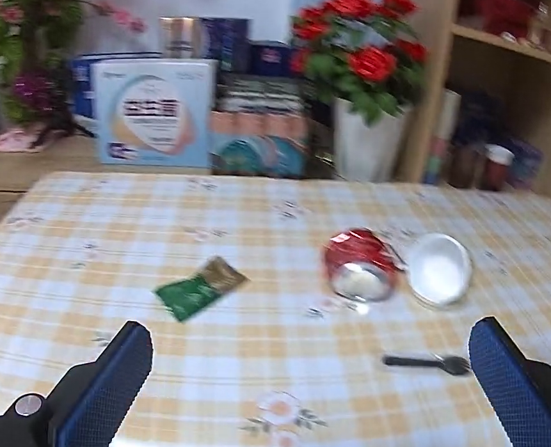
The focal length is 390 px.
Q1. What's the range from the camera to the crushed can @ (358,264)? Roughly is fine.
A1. 18 inches

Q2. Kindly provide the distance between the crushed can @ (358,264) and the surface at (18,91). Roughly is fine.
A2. 39 inches

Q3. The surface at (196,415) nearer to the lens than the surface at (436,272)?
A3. yes

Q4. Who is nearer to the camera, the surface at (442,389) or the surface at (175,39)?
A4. the surface at (442,389)

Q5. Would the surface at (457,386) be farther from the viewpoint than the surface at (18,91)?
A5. no

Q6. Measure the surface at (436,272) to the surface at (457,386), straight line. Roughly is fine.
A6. 6 inches

